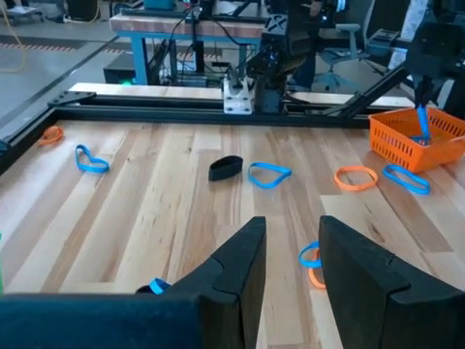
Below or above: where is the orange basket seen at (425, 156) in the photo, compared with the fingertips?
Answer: above
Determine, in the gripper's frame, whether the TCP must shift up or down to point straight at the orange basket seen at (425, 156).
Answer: down
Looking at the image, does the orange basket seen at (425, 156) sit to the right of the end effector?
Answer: yes
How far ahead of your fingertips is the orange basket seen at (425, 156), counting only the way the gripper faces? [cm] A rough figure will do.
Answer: 34
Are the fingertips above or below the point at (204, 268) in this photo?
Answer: above
